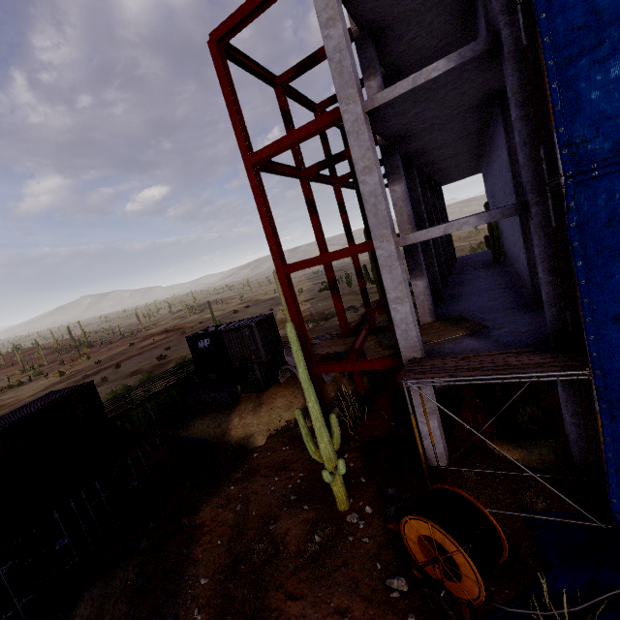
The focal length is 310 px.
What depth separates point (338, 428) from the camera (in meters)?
10.1

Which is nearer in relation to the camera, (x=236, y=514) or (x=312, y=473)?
(x=236, y=514)

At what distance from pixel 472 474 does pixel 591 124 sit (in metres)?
9.51

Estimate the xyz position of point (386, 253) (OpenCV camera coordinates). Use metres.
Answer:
(2.33, -1.74, 9.50)

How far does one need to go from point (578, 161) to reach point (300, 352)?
7435mm

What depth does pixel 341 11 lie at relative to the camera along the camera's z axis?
28.4ft

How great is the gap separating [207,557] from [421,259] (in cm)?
1306

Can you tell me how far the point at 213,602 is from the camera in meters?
8.17

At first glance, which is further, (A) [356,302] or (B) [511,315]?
(A) [356,302]

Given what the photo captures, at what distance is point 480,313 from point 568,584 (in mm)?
8849

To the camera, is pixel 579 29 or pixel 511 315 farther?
pixel 511 315

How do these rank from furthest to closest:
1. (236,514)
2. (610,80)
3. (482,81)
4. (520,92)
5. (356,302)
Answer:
1. (356,302)
2. (236,514)
3. (482,81)
4. (520,92)
5. (610,80)

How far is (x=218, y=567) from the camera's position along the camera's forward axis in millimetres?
9078

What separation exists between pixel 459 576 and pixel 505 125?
13.2m

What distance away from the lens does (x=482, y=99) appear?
35.1ft

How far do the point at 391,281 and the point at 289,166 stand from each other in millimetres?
7283

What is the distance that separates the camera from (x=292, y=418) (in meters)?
16.7

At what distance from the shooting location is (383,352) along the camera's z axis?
1125cm

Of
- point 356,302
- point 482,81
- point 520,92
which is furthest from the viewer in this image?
point 356,302

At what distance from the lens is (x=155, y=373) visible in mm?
42438

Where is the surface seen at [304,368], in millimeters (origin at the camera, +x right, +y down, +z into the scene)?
(-158, 1741, 9211)

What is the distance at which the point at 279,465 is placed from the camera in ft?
43.9

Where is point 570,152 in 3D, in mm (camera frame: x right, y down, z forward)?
(4828, -2922, 5754)
